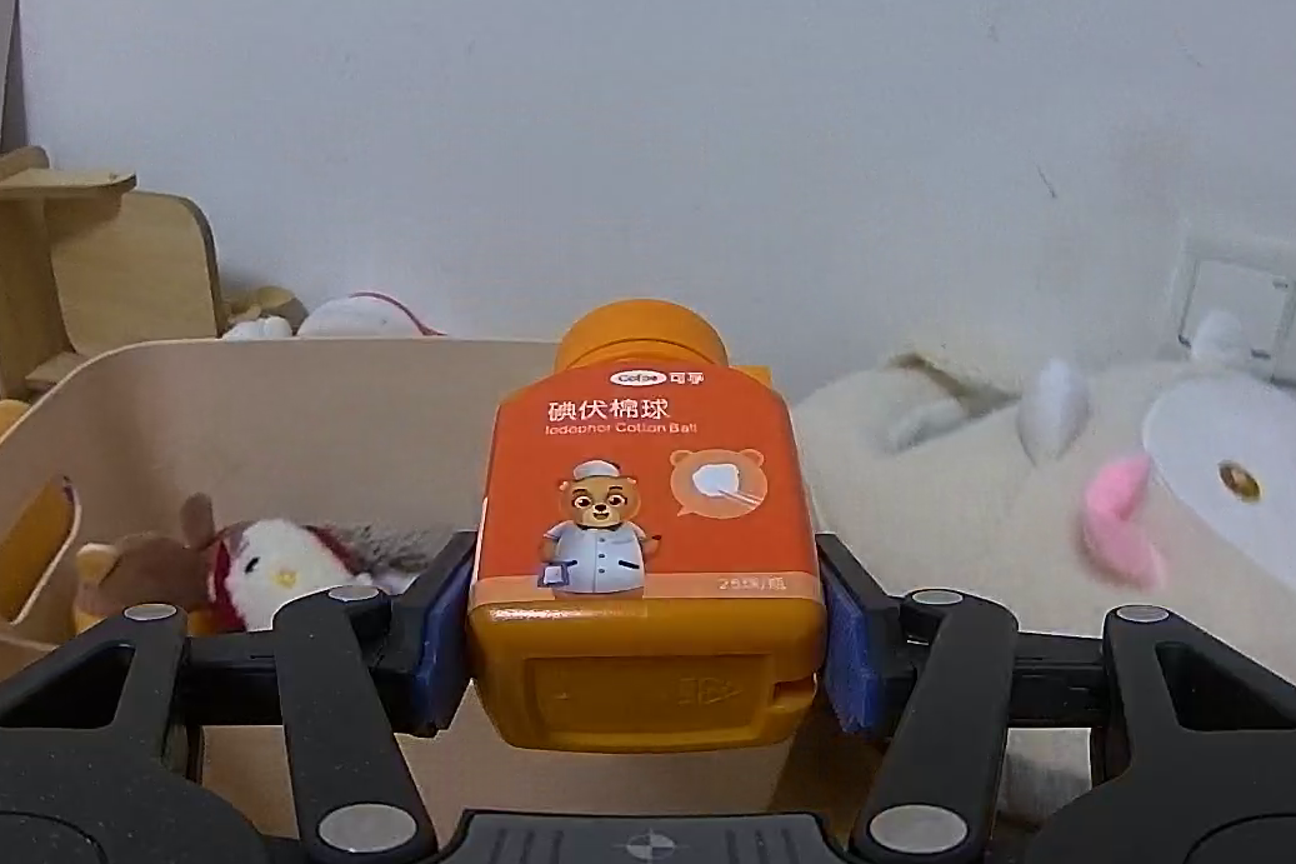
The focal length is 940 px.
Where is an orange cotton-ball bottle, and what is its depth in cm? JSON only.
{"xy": [649, 608], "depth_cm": 11.1}
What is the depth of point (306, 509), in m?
0.412
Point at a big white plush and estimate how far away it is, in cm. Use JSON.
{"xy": [1231, 483], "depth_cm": 28.7}
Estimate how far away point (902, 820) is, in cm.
5.9
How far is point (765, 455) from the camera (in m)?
0.131
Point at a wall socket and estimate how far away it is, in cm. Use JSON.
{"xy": [1294, 296], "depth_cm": 46.6}
